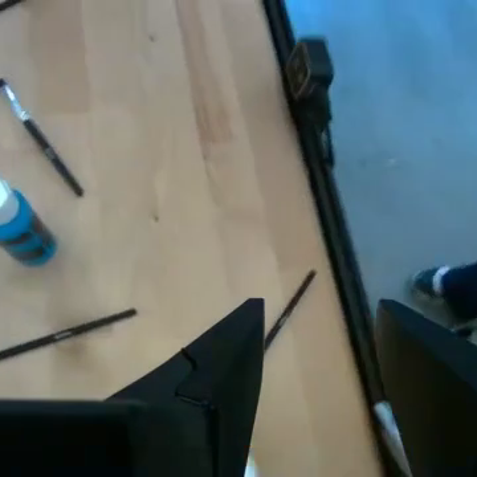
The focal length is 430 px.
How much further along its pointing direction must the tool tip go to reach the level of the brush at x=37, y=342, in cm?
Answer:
17.7 centimetres
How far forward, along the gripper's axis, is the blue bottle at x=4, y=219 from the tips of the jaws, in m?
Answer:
0.154 metres
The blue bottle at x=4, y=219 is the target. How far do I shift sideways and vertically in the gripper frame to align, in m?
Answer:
left 0.180 metres / down 0.020 metres
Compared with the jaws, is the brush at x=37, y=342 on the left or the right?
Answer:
left
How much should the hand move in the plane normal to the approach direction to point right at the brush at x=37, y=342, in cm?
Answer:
left 19.2 centimetres / down 12.4 centimetres
